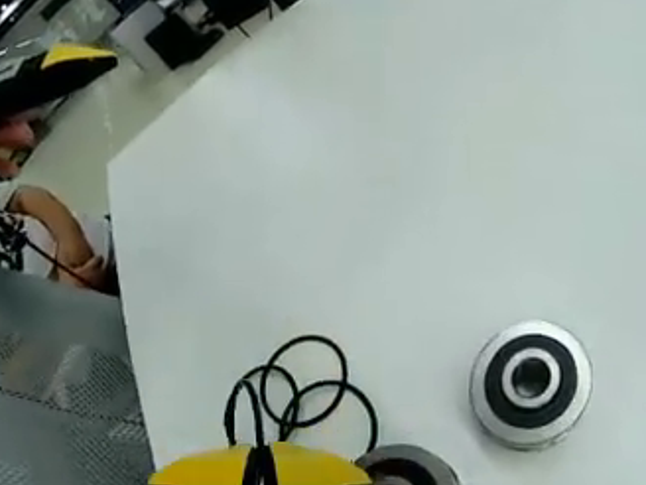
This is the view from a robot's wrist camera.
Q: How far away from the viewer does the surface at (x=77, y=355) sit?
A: Looks like 23.6 cm.
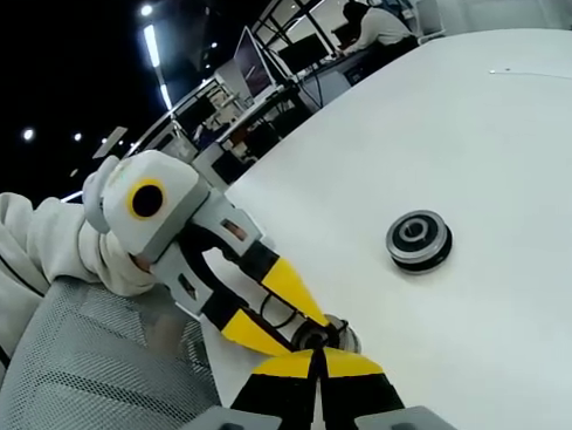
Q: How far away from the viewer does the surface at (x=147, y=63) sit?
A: Looks like 306.8 cm.
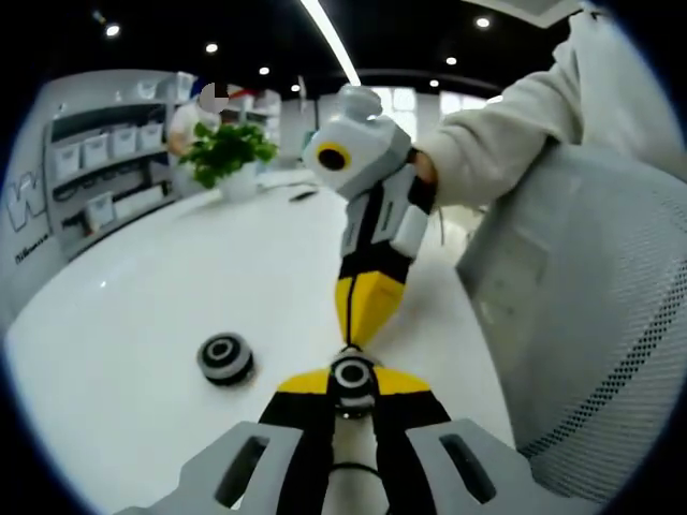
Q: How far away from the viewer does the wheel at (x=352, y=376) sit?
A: Looks like 12.3 cm.
